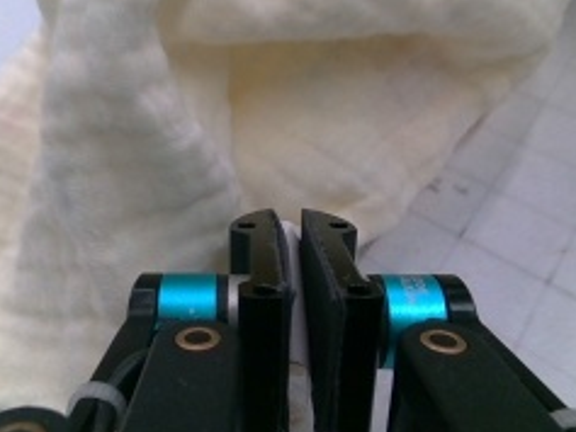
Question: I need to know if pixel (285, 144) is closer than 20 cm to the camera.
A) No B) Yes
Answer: B

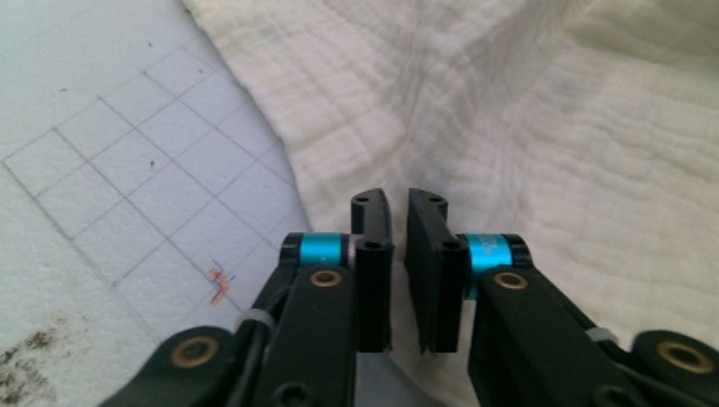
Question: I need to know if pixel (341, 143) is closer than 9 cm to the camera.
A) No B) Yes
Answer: A

